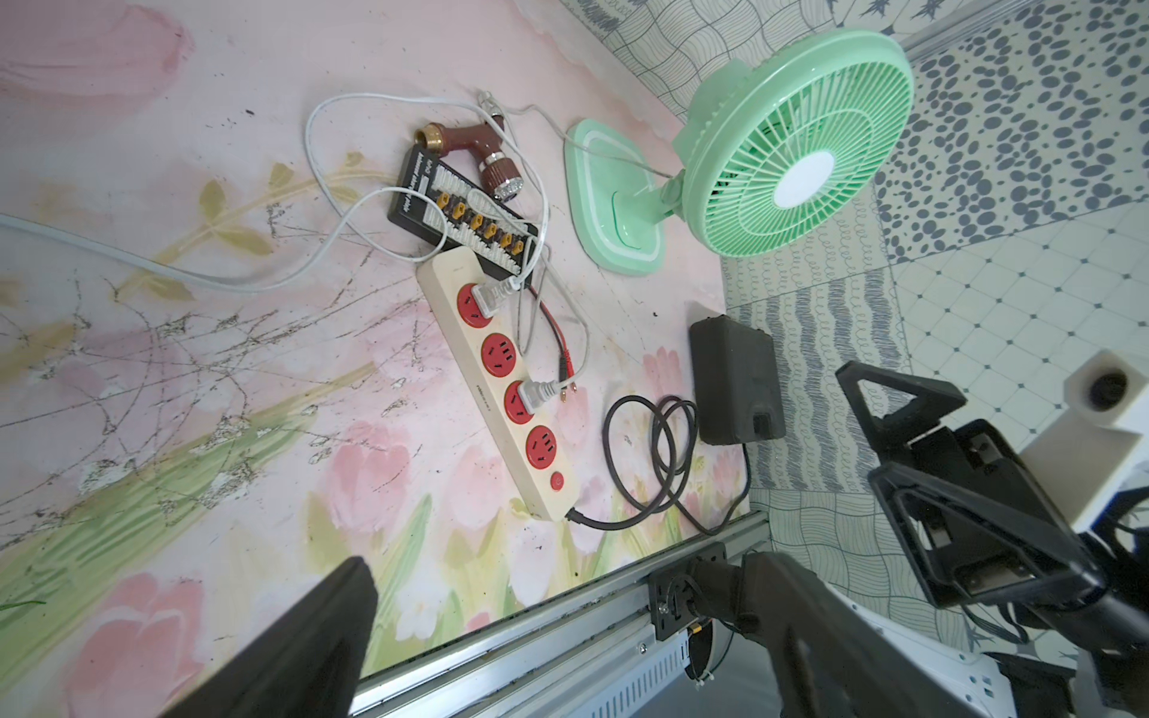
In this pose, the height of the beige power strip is 3 centimeters.
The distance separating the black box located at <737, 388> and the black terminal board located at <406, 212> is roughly 53 centimeters.
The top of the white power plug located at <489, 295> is 5 centimeters above the table.
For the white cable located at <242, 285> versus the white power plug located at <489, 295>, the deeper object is the white power plug.
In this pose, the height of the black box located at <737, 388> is 7 centimeters.
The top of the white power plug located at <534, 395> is 6 centimeters above the table.
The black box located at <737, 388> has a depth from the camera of 63 centimeters.
